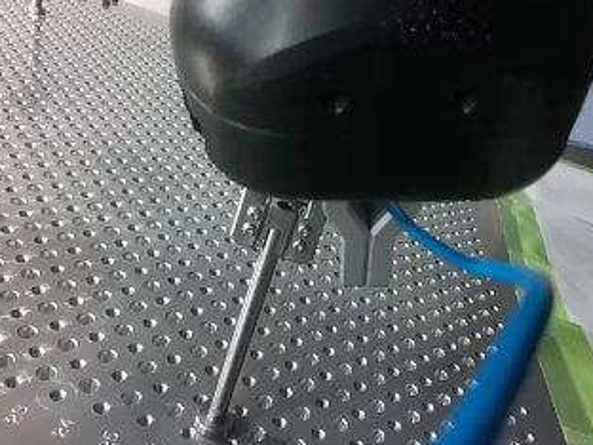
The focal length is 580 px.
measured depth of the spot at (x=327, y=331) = 14 in.
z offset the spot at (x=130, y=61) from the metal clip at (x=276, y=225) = 17 in.
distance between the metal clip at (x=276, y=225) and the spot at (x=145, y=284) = 6 in.
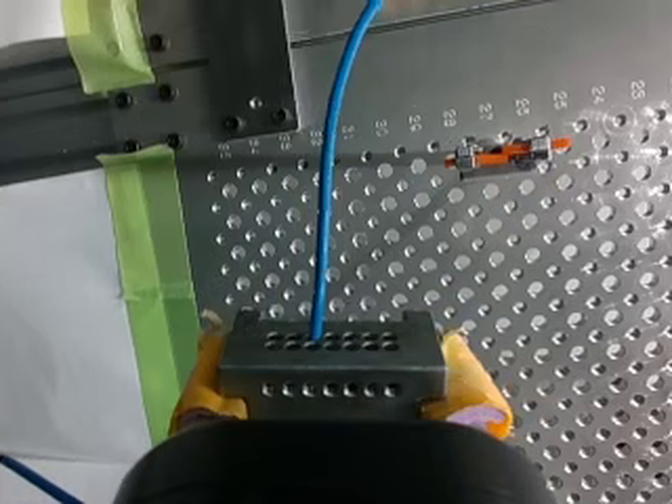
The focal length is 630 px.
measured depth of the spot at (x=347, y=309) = 16 in.
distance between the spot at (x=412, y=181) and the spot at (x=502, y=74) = 3 in.
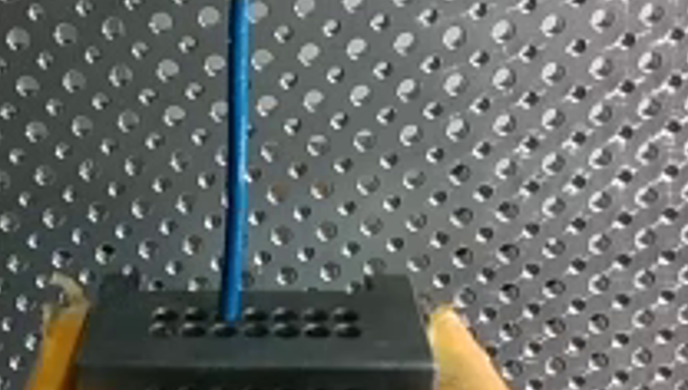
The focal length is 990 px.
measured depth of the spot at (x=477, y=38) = 17 in.
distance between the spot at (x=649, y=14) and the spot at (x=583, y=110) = 2 in.
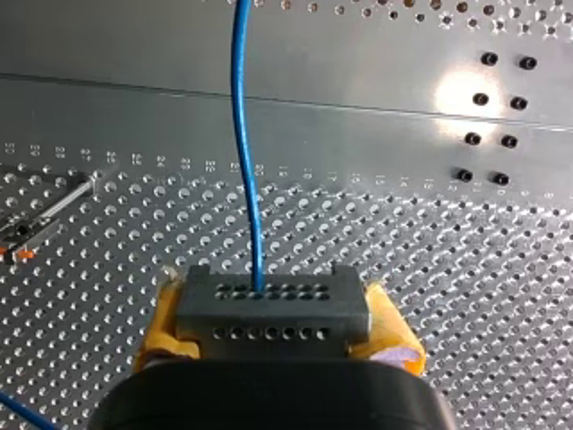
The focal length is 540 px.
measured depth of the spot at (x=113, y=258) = 18 in.
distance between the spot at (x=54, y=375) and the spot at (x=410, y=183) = 14 in.
